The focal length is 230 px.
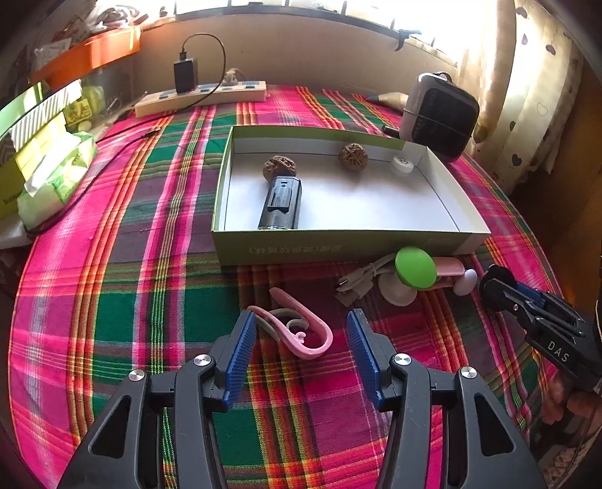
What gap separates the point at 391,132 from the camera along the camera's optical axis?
0.33 m

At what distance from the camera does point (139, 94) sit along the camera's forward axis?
381 mm

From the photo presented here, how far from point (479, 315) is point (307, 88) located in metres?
0.54

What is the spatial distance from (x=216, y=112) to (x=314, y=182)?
239mm

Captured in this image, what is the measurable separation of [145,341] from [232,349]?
8.1 cm

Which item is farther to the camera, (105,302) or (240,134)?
(240,134)

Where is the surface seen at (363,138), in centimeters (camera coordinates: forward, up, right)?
(23.4, 13.4, 7.1)

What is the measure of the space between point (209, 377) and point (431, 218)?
239 millimetres

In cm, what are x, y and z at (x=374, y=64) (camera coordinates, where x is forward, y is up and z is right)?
(44.1, 51.4, 19.7)

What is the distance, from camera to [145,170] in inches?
8.06

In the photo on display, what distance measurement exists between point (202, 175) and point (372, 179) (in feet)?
0.58

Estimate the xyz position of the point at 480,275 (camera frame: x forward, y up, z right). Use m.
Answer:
(0.185, -0.020, 0.183)

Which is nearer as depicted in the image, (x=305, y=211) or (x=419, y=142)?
(x=305, y=211)

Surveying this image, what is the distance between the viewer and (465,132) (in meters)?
0.25

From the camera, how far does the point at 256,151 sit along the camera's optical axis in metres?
0.23

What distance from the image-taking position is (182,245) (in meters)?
0.16

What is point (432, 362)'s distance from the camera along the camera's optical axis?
0.13m

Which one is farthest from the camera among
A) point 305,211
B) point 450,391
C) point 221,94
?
point 221,94

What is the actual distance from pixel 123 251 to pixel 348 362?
186 mm

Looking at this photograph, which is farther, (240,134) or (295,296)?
(240,134)

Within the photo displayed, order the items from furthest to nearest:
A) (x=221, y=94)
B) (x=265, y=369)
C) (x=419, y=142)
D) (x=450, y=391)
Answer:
1. (x=221, y=94)
2. (x=419, y=142)
3. (x=265, y=369)
4. (x=450, y=391)

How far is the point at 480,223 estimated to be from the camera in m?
0.18

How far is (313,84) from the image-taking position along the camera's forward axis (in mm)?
488
